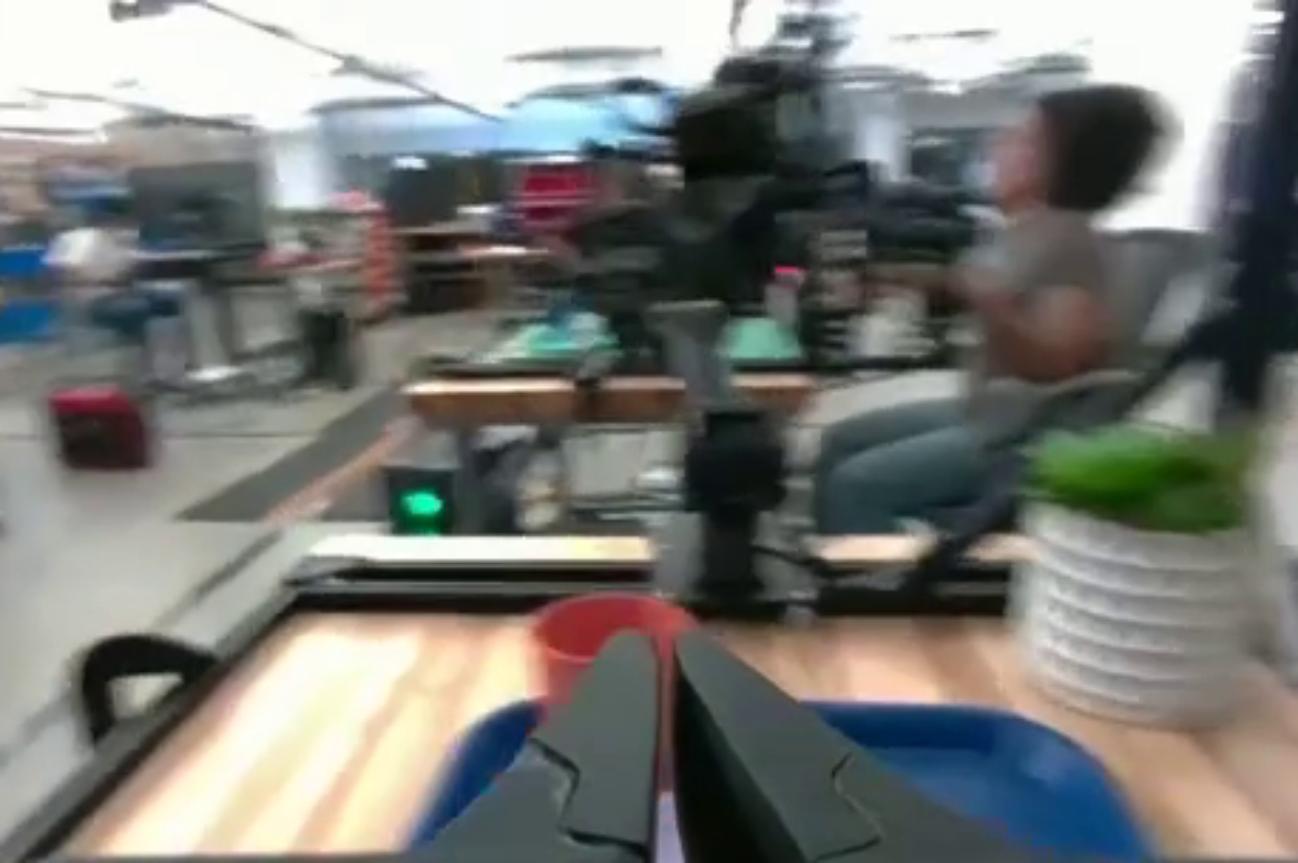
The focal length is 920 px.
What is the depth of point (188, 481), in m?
4.14
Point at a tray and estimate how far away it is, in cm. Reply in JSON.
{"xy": [1006, 770], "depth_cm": 51.2}
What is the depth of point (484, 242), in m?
5.11
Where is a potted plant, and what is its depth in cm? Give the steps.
Position in the image: (1134, 606)
Edge pixels: (1123, 717), (1154, 427)
Size in the image = sqrt((1154 - 1123)**2 + (717 - 427)**2) = 292 px
True size ~ 17.5 cm
Depth = focal length * true size / size in the image = 920 * 17.5 / 292 = 55.1 cm
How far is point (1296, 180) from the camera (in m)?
0.57
